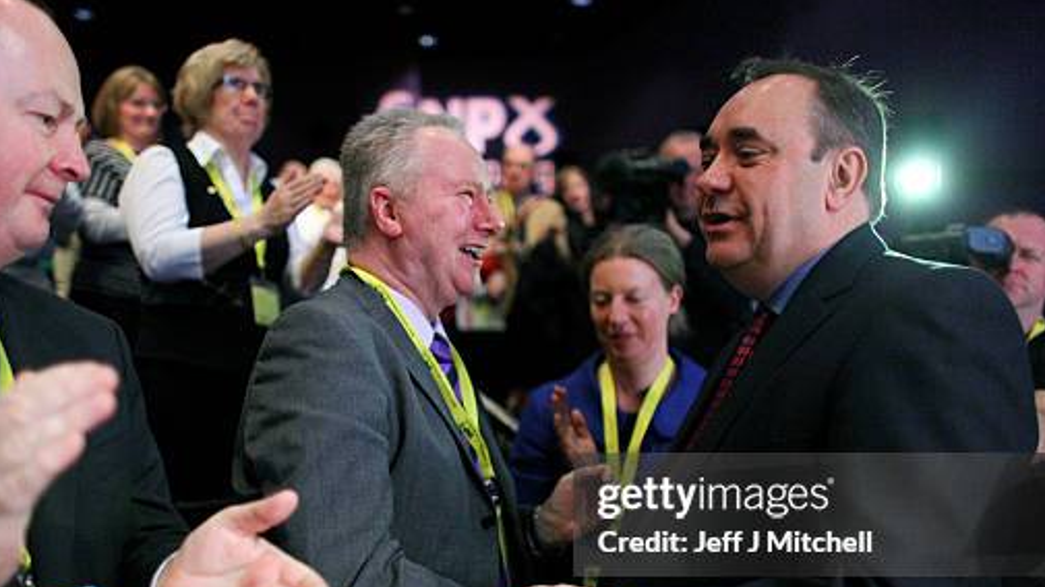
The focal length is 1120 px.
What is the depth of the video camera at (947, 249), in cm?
242.6
